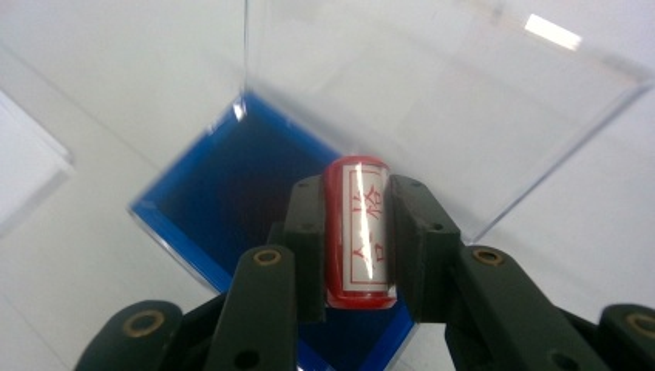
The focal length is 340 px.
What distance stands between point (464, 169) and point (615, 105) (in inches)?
3.73

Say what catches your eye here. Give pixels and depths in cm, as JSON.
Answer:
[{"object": "red stamp", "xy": [359, 232], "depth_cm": 8.8}, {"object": "open blue ink-pad case", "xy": [224, 192], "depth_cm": 15.9}]

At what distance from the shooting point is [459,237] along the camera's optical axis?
7.3cm

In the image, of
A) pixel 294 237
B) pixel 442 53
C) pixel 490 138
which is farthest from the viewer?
pixel 442 53

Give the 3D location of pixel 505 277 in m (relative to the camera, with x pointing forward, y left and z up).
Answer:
(0.064, -0.034, -0.018)

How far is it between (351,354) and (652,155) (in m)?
0.184

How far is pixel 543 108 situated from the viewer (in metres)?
0.184

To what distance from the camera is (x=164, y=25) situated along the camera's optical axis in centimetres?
21.8

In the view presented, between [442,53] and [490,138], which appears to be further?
[442,53]

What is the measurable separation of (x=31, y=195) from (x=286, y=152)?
0.461 ft

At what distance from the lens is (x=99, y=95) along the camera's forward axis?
201 mm

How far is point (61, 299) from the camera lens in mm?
160

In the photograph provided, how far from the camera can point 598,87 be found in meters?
0.187

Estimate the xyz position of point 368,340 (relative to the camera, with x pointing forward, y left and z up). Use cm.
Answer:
(13.5, -1.7, -6.3)

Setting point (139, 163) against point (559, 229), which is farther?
point (139, 163)

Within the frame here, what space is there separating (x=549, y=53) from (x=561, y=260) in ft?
0.397

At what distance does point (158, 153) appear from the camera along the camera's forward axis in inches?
7.28

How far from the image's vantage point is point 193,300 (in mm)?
157
